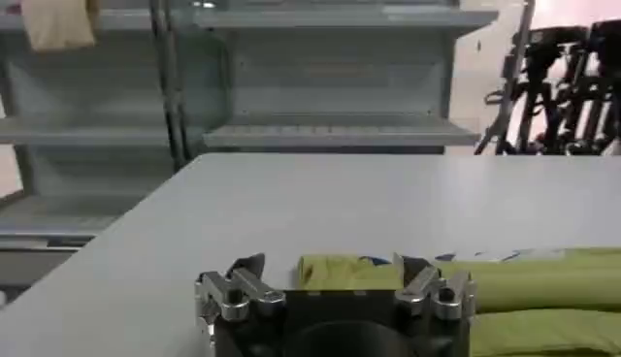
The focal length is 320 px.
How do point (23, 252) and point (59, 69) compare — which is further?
point (59, 69)

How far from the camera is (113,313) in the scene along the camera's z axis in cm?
23.3

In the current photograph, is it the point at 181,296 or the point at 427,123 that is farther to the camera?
the point at 427,123

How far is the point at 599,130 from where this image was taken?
1.291 meters

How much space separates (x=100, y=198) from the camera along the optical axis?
1451 millimetres

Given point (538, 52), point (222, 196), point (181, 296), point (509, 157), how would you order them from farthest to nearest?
point (538, 52) > point (509, 157) > point (222, 196) > point (181, 296)

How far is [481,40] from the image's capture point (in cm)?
128.7

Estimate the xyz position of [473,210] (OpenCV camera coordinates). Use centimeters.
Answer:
(19.8, 3.5, 38.9)

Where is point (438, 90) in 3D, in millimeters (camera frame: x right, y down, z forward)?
(529, -384, 1333)

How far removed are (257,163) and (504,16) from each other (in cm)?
126.2

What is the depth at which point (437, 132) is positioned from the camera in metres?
1.059

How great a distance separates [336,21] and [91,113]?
1.141 meters

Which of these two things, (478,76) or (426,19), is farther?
(478,76)

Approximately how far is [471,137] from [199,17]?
92.5 centimetres

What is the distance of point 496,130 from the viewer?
1317 mm

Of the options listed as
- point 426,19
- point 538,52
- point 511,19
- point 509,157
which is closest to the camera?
point 509,157

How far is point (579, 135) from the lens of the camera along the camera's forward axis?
3.843ft

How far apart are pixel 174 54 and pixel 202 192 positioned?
0.604 m

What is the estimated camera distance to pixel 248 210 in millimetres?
393

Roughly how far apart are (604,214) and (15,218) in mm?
1766

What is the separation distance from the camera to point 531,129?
115.9cm

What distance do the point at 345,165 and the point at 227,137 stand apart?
2.001 feet

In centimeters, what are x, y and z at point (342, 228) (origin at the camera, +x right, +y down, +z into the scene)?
(3.3, 5.0, 35.0)
